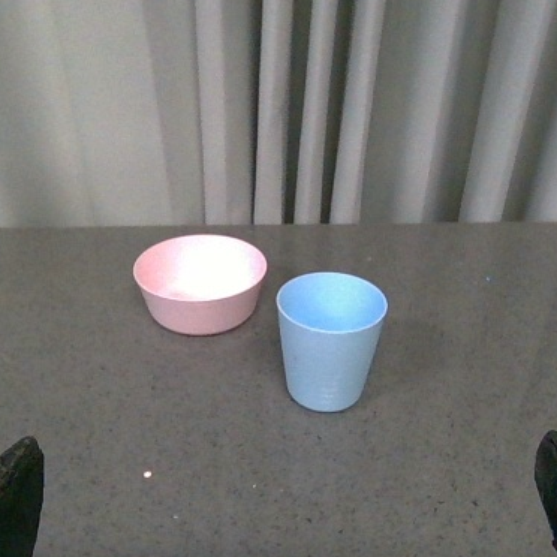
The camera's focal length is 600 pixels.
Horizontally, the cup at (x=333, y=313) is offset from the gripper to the right.
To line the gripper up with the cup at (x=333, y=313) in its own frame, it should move 2in to the right and 6in down.
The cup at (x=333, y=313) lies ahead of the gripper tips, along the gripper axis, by 13in.
